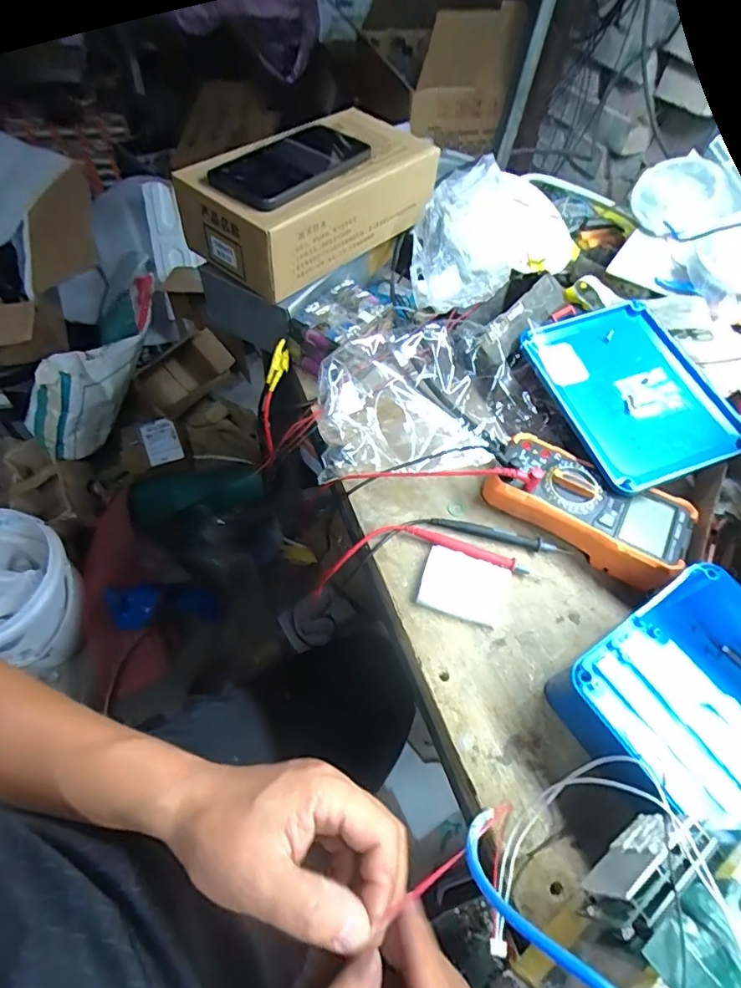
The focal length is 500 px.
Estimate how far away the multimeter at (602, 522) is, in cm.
45.8
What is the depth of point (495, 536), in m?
0.453
